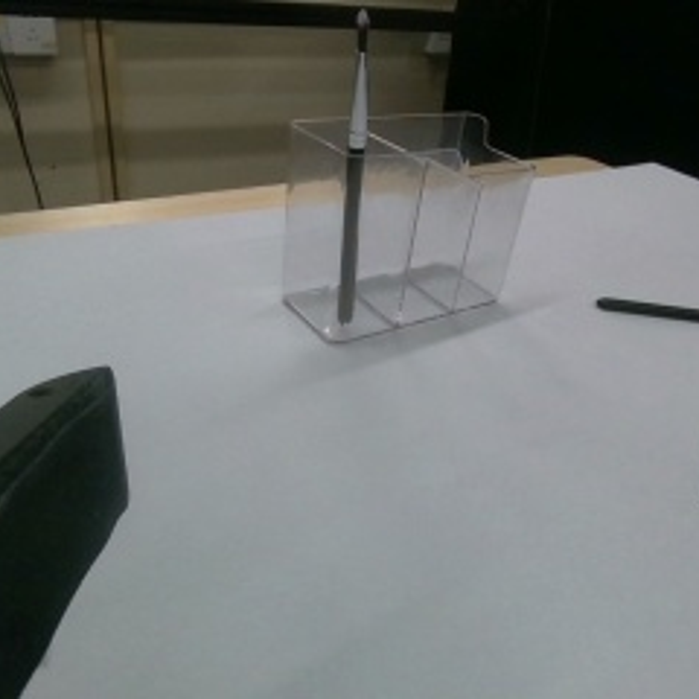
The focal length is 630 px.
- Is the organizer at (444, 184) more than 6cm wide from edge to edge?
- yep
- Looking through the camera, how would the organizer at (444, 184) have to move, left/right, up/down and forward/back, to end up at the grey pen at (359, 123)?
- 4.2cm left, 1.5cm up, 4.3cm back
